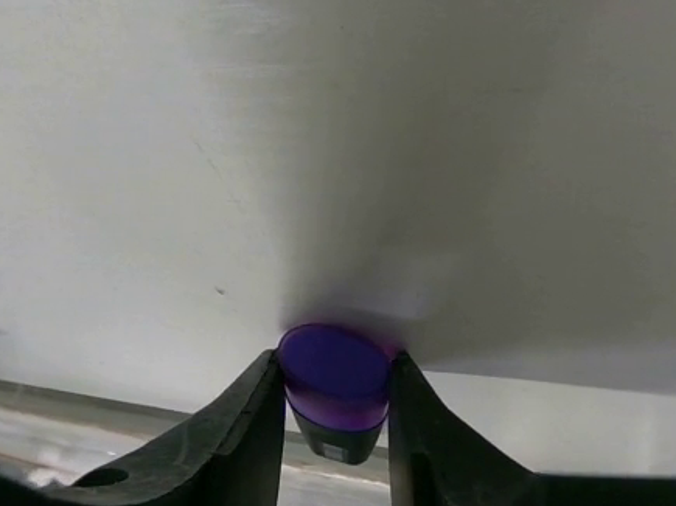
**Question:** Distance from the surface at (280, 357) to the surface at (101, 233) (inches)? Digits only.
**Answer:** 2

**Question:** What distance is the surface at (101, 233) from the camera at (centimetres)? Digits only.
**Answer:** 12

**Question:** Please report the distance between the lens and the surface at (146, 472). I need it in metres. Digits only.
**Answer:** 0.08

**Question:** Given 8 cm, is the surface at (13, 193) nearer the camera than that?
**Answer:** no

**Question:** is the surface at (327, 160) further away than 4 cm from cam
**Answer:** yes

